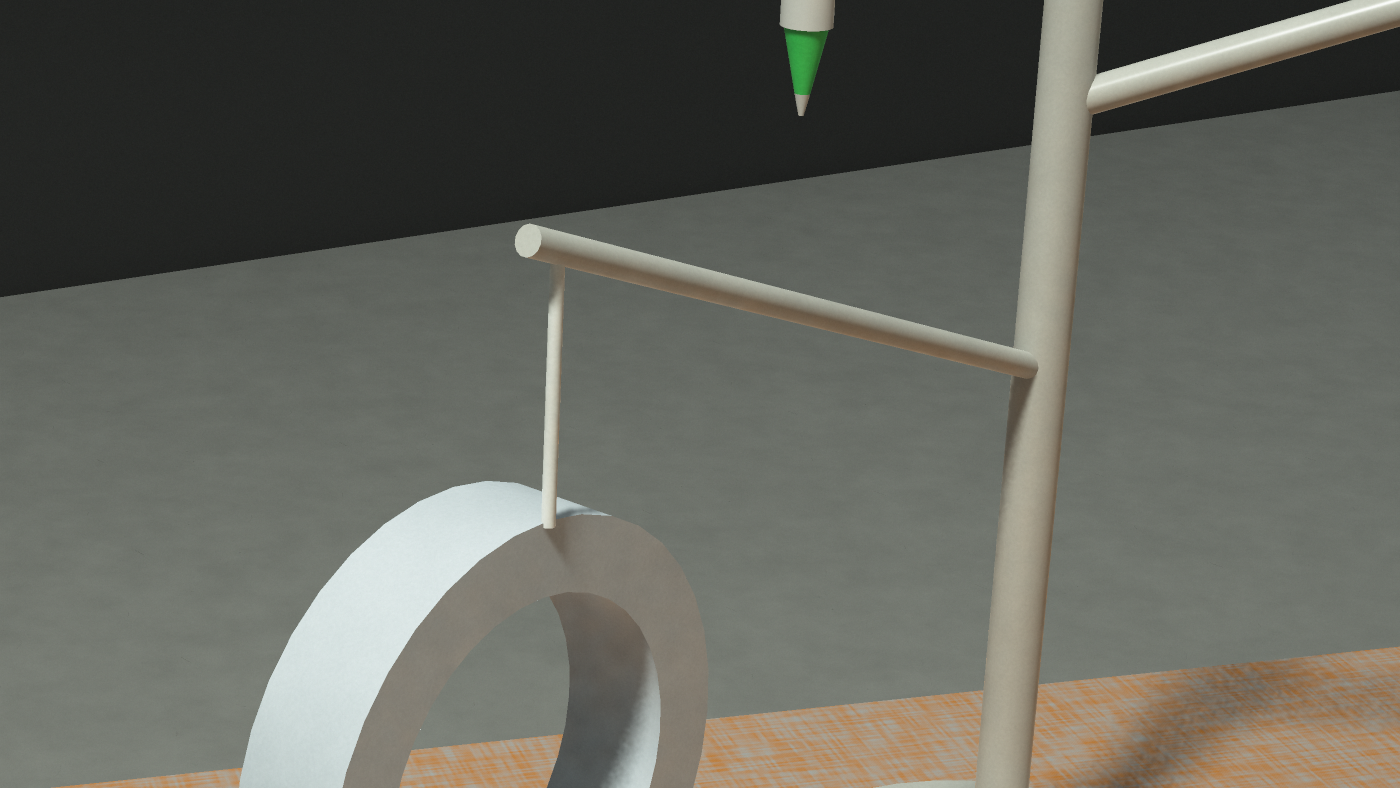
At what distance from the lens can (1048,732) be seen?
826 mm

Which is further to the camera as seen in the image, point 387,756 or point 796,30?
point 796,30

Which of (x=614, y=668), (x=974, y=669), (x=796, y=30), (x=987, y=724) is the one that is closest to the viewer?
(x=614, y=668)

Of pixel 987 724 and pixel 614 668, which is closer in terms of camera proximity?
pixel 614 668

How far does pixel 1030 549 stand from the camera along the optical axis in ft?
2.216

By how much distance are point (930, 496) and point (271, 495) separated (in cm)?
70.5

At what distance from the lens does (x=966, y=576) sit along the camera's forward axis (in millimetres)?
2991

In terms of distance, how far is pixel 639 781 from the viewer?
0.591 meters

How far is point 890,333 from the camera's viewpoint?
0.611m

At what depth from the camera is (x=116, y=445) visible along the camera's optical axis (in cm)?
322.6

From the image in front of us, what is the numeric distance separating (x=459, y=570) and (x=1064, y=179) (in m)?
0.187

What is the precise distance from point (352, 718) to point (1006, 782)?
0.733 ft

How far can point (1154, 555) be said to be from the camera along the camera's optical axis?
307.0cm

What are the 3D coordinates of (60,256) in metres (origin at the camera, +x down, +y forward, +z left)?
(-0.174, 3.739, 0.807)

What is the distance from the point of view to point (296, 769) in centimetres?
52.3

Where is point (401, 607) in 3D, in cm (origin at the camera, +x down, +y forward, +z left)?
(3.8, 52.6, 5.3)

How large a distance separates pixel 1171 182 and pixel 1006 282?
0.658 m

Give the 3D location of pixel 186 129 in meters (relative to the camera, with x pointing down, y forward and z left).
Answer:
(-0.339, 3.795, 0.658)

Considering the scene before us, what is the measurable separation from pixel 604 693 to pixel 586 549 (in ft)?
0.168

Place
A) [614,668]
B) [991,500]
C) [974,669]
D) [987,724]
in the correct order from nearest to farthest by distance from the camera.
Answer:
[614,668] < [987,724] < [974,669] < [991,500]

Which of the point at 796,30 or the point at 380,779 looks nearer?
the point at 380,779

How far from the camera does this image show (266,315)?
3.688m

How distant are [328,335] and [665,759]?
307.0 centimetres
